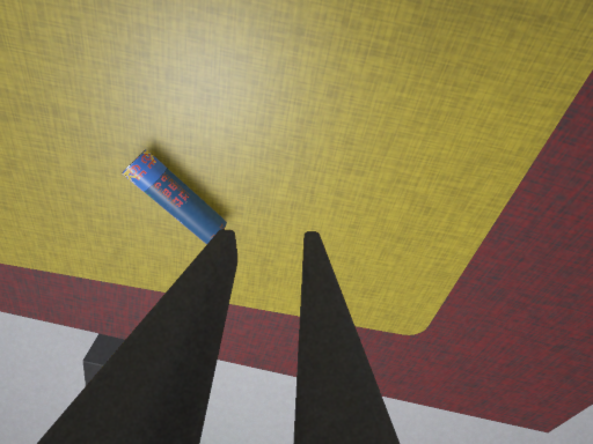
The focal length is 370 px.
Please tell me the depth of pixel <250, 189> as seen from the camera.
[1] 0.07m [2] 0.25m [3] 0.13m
2
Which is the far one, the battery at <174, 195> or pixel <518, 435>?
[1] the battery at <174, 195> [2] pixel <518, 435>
2
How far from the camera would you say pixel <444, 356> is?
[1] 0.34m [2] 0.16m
1
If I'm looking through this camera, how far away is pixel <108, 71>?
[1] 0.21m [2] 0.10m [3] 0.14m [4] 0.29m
1
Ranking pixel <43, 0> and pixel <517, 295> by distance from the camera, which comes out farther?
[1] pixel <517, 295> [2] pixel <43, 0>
1
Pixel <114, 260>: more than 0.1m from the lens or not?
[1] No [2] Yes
2
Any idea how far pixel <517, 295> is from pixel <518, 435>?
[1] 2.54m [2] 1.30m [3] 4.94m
1
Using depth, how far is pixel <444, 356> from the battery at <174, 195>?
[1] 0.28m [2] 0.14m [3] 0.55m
1
